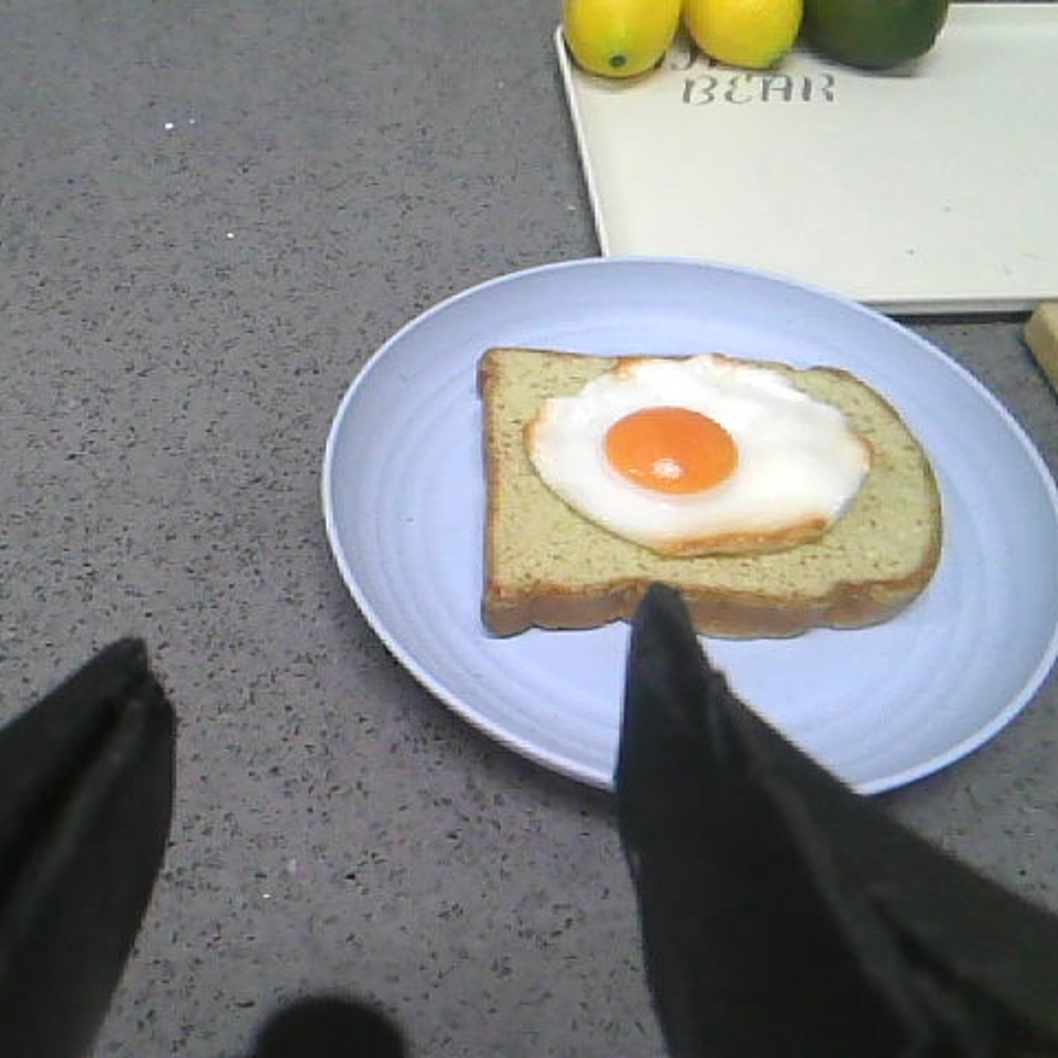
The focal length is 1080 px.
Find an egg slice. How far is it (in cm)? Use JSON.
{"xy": [704, 452], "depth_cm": 34.2}
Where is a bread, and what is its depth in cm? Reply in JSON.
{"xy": [560, 571], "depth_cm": 32.6}
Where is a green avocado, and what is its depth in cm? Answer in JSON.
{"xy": [869, 34], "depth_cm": 55.3}
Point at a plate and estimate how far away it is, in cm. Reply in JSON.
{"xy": [893, 699], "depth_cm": 31.5}
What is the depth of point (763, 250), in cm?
47.0
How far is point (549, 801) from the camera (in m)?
0.301
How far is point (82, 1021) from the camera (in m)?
0.092
